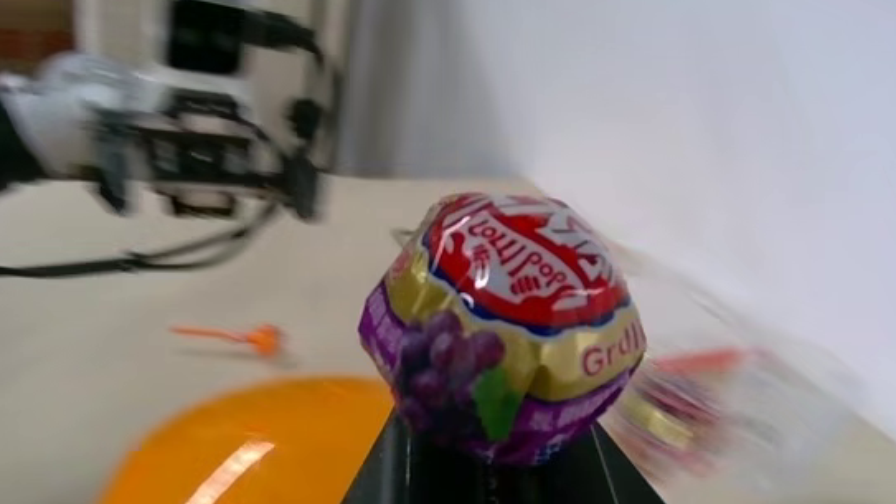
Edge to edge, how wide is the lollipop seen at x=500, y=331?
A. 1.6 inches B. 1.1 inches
B. 1.1 inches
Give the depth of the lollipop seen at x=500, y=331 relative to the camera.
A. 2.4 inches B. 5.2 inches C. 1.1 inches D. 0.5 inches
A. 2.4 inches
